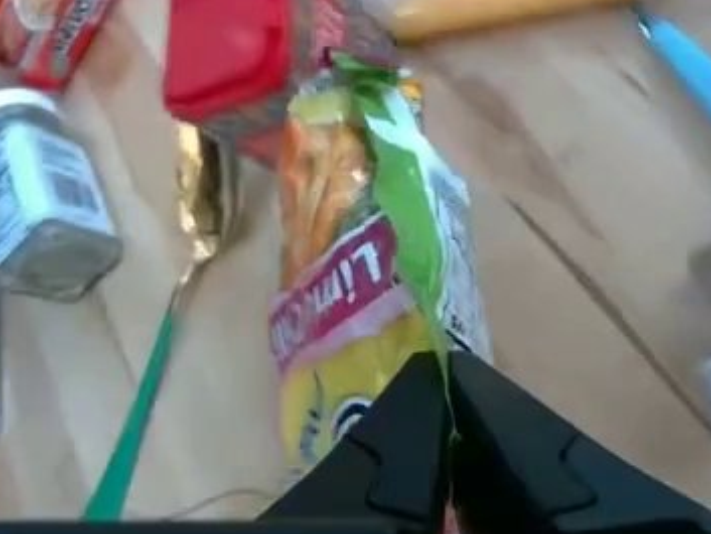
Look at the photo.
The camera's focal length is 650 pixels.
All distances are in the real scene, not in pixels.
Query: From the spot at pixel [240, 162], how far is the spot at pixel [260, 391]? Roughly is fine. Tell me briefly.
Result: Estimated: 4 in.
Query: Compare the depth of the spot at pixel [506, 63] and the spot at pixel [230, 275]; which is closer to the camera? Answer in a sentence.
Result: Pretty sure it's the spot at pixel [506, 63].
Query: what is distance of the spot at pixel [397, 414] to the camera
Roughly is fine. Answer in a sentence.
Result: That's 3 in.
